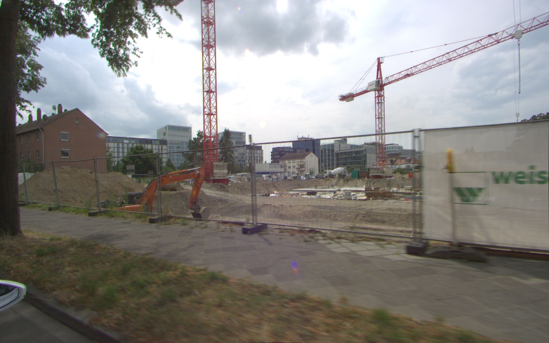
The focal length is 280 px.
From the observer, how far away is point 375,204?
3033cm

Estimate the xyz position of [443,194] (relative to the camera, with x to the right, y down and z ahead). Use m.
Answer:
(2.75, 0.28, 4.58)

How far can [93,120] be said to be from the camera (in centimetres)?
5014

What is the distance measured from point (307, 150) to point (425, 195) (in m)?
2.30

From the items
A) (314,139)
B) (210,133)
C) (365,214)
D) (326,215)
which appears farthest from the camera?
(210,133)

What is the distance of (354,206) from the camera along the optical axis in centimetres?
2866

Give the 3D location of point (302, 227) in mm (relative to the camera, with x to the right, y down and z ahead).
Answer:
(2345, 4222, 24072)

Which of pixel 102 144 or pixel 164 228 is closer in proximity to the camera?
pixel 164 228

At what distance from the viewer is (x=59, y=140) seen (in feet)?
151

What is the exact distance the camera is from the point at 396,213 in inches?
978

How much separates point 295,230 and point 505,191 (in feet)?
63.8

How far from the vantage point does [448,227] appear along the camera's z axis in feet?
14.9

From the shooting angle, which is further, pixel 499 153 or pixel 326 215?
pixel 326 215

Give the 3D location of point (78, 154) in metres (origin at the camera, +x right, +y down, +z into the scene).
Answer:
(-33.75, -3.61, 48.18)

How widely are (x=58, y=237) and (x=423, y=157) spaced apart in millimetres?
7306

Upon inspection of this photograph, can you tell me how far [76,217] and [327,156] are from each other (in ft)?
29.4

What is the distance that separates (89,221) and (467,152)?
962cm

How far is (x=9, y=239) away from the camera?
5.46 m

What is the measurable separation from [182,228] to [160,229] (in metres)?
0.53

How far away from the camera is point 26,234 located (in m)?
5.89

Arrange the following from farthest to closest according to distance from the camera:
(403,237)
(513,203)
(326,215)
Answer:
(326,215) > (403,237) > (513,203)

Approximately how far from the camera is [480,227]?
14.2 ft

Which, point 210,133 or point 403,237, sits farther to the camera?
point 210,133
